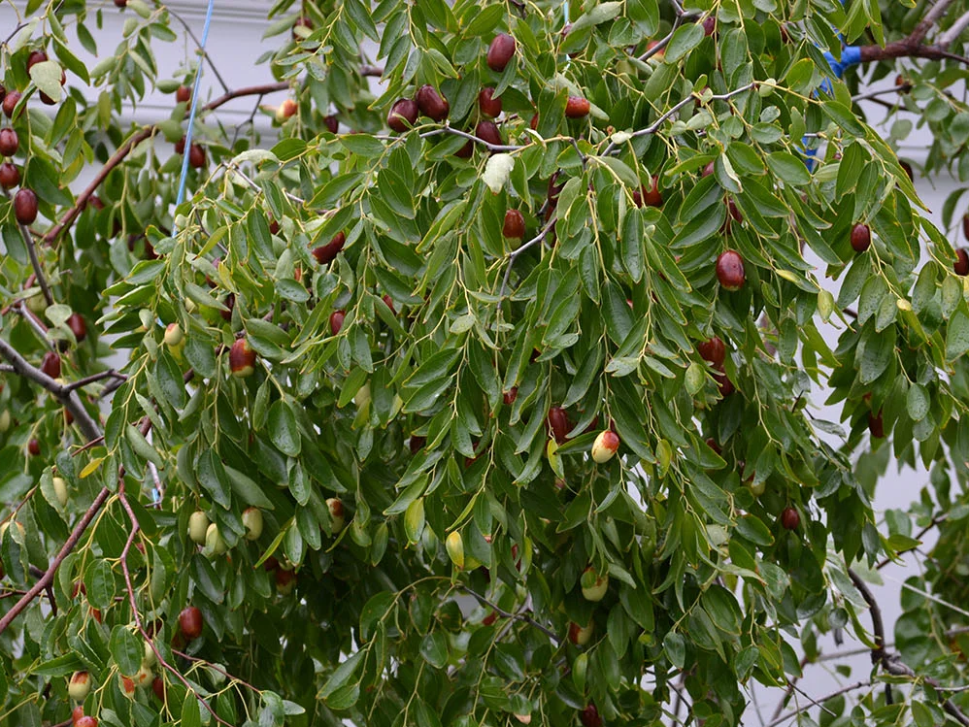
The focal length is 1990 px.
Prompt: Tell which is farther away: the spot at pixel (595, 260) or the drooping branch near (153, 130). Use a full sentence.
Response: In this photo, of the spot at pixel (595, 260) and the drooping branch near (153, 130), the more distant one is the drooping branch near (153, 130).

Prompt: What's the spatial distance between the drooping branch near (153, 130) and the spot at pixel (595, 260) (m)? Use a full sentence.
Response: Measured point to point, the drooping branch near (153, 130) and the spot at pixel (595, 260) are 0.67m apart.

Prompt: How far off is the spot at pixel (622, 22) from the spot at pixel (509, 68) (m)? Use a full sentence.
Response: In the real scene, the spot at pixel (509, 68) and the spot at pixel (622, 22) are separated by 0.08m, point to point.

Prompt: At what distance from the camera does the spot at pixel (622, 22) appear (m)? Use a full sentence.
Response: The camera is separated from the spot at pixel (622, 22) by 1.36m.

Prompt: Can you tell how far the spot at pixel (509, 68) is from the camera (m)? Tell me briefly.
Response: The spot at pixel (509, 68) sits 1.36m from the camera.

Prompt: How far away from the viewer does the spot at pixel (390, 206) sit (m)? Use a full sentence.
Response: The camera is separated from the spot at pixel (390, 206) by 1.31m.

